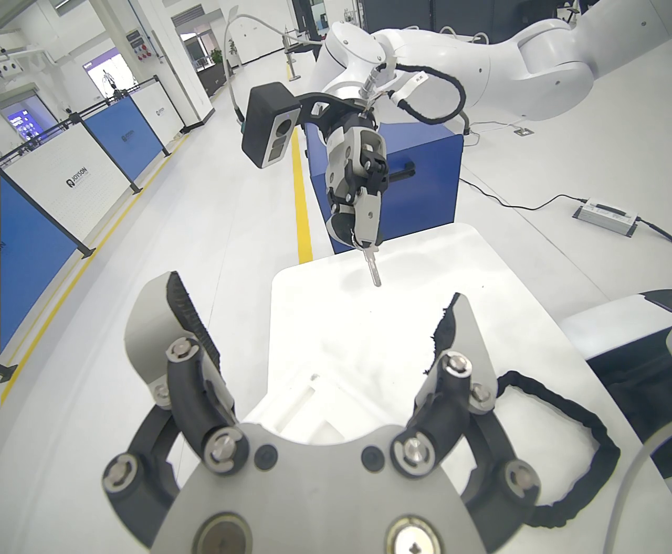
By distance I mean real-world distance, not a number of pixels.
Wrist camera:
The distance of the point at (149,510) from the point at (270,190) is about 103.7 inches.
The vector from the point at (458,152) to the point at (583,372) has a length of 22.0 inches.
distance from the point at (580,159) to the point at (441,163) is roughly 74.5 inches
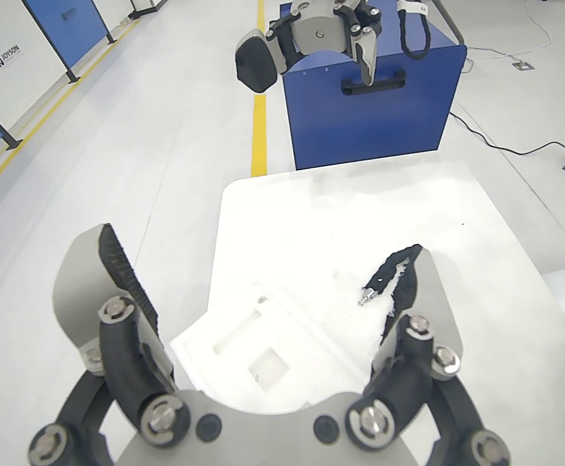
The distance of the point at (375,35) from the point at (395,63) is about 17.7 inches.
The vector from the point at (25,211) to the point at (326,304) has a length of 91.2 inches.
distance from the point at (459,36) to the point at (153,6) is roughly 197.3 inches
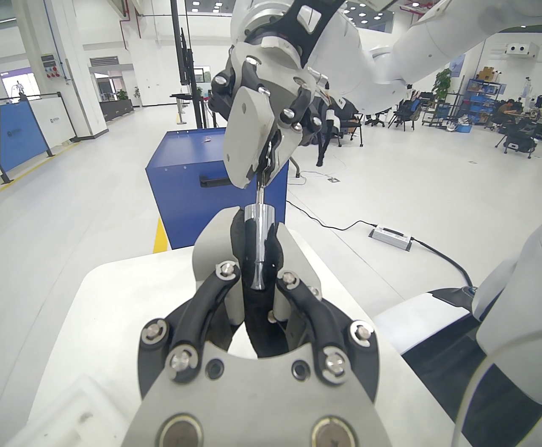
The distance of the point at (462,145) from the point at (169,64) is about 306.9 inches.
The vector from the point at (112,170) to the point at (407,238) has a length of 144.3 inches.
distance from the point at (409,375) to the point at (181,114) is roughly 275.9 inches
